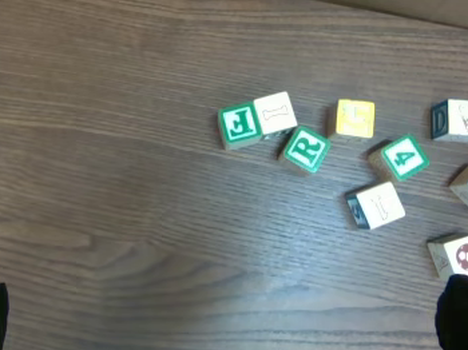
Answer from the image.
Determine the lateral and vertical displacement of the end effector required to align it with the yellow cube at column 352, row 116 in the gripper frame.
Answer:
Right 12.0 centimeters, down 6.4 centimeters.
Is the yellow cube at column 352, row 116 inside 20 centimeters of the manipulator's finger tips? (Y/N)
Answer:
N.
